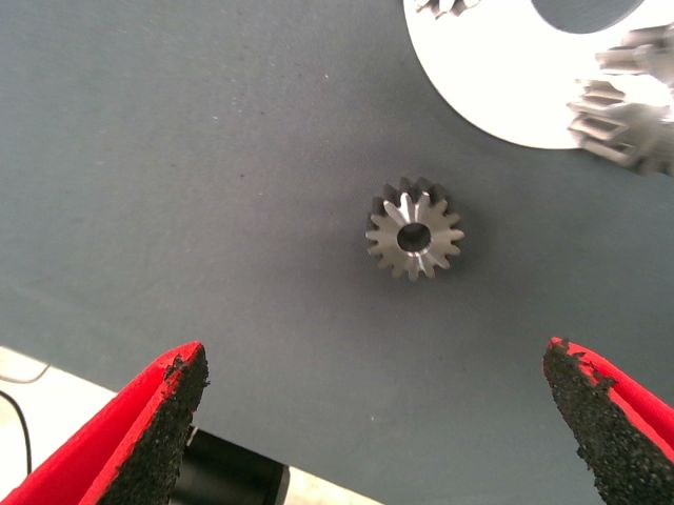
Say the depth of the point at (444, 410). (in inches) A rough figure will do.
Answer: Roughly 10 in.
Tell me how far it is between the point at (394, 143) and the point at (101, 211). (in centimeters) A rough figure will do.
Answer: approx 16 cm
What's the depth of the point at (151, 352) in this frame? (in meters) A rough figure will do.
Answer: Depth: 0.25 m.
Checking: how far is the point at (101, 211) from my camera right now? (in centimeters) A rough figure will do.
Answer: Its depth is about 21 cm.
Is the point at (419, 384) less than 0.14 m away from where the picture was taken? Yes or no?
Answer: no
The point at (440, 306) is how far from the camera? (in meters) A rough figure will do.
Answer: I'd estimate 0.22 m.
